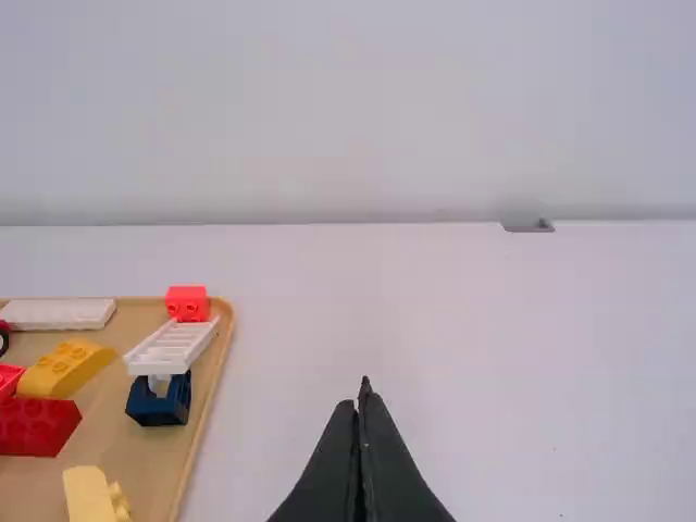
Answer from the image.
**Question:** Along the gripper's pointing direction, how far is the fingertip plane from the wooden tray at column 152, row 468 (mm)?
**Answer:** Roughly 119 mm.

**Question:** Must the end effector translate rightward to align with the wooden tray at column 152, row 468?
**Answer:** no

